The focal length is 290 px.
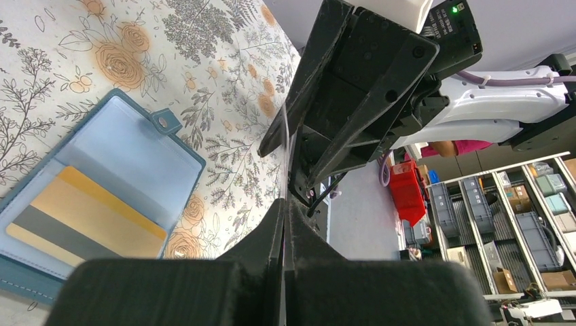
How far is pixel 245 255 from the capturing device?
7.7 centimetres

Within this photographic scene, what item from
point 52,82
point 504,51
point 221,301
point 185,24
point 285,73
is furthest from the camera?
point 504,51

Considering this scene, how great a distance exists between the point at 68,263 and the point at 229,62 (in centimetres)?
30.4

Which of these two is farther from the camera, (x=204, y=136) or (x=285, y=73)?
(x=285, y=73)

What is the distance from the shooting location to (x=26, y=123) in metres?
0.18

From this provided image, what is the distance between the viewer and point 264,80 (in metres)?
0.46

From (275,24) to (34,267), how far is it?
21.02 inches

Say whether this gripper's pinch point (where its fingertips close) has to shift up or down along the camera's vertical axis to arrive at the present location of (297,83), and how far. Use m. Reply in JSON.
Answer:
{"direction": "up", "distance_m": 0.076}

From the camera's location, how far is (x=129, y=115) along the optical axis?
0.24m

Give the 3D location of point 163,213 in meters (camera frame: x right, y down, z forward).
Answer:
(-0.103, 0.039, 0.238)

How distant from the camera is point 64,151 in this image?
19.1cm

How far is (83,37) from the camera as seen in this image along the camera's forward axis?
0.23m

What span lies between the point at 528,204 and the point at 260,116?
4064 millimetres

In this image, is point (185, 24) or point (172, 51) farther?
point (185, 24)

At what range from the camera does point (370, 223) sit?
660 mm

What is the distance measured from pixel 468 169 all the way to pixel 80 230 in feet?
15.12

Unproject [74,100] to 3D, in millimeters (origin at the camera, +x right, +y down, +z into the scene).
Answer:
(-159, -49, 214)

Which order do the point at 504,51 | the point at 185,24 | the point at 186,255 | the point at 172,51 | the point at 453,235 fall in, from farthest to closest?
1. the point at 453,235
2. the point at 504,51
3. the point at 185,24
4. the point at 172,51
5. the point at 186,255

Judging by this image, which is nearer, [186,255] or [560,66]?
[186,255]

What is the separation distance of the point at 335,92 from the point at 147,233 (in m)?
0.18

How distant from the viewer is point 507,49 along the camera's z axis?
62.5 centimetres

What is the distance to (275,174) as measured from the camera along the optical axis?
0.41 metres

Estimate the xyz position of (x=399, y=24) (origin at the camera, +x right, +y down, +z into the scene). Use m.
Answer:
(0.074, -0.096, 0.196)

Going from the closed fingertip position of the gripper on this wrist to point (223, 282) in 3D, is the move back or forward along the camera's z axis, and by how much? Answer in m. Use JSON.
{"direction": "back", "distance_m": 0.118}

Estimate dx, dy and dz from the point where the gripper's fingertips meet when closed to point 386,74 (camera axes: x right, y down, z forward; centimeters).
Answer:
(6.6, -8.0, 4.4)

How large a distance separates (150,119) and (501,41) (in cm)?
70.9

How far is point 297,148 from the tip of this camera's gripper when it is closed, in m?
0.32
